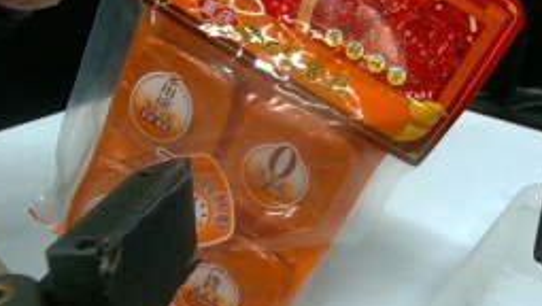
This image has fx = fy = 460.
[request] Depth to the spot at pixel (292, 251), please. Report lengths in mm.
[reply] It's 248 mm away.
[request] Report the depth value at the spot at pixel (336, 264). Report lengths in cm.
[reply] Roughly 35.6 cm from the viewpoint.
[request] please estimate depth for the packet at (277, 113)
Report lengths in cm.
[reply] 23.4 cm, roughly.
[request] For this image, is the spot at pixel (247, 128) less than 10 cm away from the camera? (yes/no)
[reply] No.
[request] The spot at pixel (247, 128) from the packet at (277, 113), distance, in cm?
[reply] Looks like 1.8 cm.
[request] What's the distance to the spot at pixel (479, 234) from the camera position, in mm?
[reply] I'd say 373 mm.
